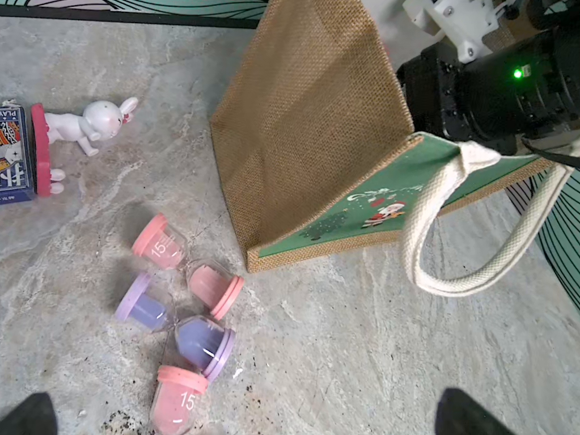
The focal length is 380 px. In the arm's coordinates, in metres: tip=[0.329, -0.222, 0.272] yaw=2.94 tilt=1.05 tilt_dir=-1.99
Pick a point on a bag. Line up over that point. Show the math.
Bag: at (326, 159)
Going straight down, the gripper lands at: (130, 423)
Error right in the image ≈ 0.100 m
Error up in the image ≈ 0.156 m
Image right, in the arm's axes = (cos(yaw), sin(yaw)) = (cos(2.94), sin(2.94)) = (-0.980, 0.200)
Image up, in the arm's axes = (-sin(yaw), cos(yaw)) = (-0.200, -0.980)
Move = error right × image right + error up × image up = 0.100 × (-0.980, 0.200) + 0.156 × (-0.200, -0.980) = (-0.129, -0.133) m
Goal = tip + move = (0.329, -0.222) + (-0.129, -0.133) = (0.200, -0.355) m
Length of the move = √((-0.129)² + (-0.133)²) = 0.185 m
Already lined up (within 0.02 m)? 0.185 ≥ 0.02, so no
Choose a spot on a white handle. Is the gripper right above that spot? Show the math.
White handle: at (477, 156)
Going straight down, the gripper lands at: (130, 423)
Error right in the image ≈ 0.159 m
Error up in the image ≈ 0.126 m
Image right, in the arm's axes = (cos(yaw), sin(yaw)) = (cos(2.94), sin(2.94)) = (-0.980, 0.200)
Image up, in the arm's axes = (-sin(yaw), cos(yaw)) = (-0.200, -0.980)
Move = error right × image right + error up × image up = 0.159 × (-0.980, 0.200) + 0.126 × (-0.200, -0.980) = (-0.181, -0.092) m
Goal = tip + move = (0.329, -0.222) + (-0.181, -0.092) = (0.148, -0.314) m
Length of the move = √((-0.181)² + (-0.092)²) = 0.203 m
Lined up (within 0.02 m)? 0.203 ≥ 0.02, so no
